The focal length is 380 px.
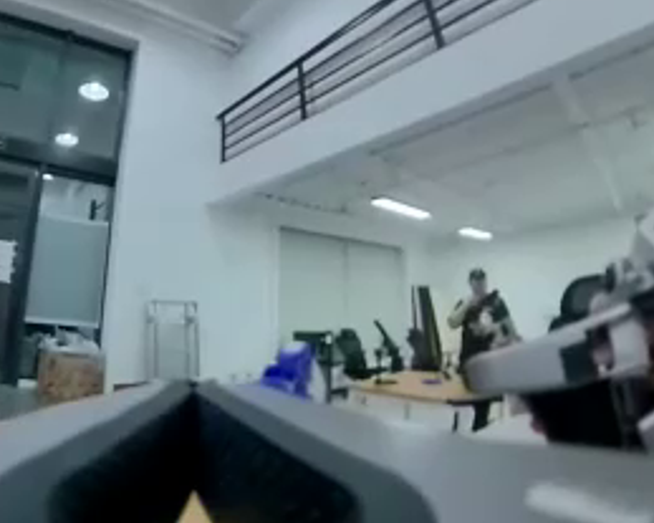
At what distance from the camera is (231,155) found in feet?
12.401

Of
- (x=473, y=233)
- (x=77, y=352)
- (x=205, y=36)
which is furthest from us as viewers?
(x=473, y=233)

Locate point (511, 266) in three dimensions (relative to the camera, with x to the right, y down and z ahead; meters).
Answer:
(2.420, 0.108, 5.288)

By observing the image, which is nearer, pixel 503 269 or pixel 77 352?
pixel 77 352

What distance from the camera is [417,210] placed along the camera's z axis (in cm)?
430.8

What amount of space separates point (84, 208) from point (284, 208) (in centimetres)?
226.7

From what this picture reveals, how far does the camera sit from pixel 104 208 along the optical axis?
10.261 ft

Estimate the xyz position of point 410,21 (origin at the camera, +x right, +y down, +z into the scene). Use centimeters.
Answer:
(72.7, -170.2, 263.2)

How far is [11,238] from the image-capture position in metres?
2.421

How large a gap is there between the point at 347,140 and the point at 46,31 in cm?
316.0

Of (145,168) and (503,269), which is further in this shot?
(503,269)

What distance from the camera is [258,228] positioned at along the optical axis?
416.2 centimetres

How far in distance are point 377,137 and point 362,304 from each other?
296.8 centimetres

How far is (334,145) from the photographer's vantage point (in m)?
2.933

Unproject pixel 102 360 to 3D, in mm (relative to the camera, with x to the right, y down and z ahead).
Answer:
(-1756, 887, 2749)

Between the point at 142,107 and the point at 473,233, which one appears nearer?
the point at 142,107

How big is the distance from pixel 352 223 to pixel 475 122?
2.706 meters

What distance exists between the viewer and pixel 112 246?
2.976 meters

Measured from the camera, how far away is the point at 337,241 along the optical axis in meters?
5.075

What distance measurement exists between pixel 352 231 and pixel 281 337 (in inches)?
71.09

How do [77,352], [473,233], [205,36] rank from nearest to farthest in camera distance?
1. [77,352]
2. [205,36]
3. [473,233]

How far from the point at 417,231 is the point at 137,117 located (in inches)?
173.81

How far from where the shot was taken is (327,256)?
4912mm
